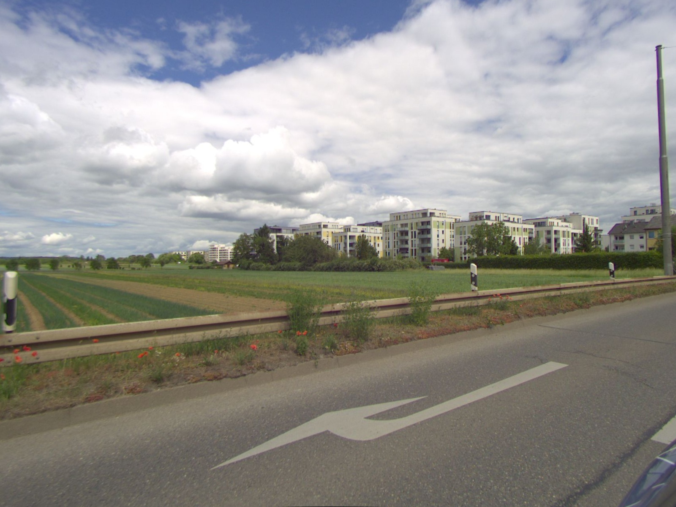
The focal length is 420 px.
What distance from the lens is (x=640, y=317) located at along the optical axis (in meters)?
9.75

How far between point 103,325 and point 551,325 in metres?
16.1

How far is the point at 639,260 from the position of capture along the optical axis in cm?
7100

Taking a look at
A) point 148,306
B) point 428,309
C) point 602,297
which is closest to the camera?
point 428,309

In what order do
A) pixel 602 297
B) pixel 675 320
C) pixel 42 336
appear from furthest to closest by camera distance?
1. pixel 42 336
2. pixel 602 297
3. pixel 675 320

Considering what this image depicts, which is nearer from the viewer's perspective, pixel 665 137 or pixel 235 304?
pixel 665 137

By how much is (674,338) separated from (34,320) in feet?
80.7

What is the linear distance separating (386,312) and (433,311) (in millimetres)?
1393

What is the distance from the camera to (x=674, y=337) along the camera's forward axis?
7.47 m

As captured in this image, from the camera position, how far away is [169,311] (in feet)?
71.5

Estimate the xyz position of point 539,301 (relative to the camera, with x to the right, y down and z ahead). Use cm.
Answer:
(468, 107, 982)

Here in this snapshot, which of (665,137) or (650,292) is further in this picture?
(665,137)

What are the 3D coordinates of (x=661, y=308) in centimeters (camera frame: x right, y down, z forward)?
(881, 143, 1155)

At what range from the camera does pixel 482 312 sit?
329 inches

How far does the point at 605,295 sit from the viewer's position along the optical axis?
11.9m

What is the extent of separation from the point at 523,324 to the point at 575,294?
12.3 feet

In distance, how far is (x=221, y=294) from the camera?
116ft

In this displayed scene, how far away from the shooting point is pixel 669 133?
18.5m

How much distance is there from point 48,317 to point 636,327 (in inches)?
877

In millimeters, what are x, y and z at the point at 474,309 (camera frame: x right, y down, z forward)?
(2728, 1090, 8469)

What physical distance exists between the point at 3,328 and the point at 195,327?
322 inches

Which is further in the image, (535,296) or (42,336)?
(42,336)

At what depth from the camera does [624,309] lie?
37.2 feet
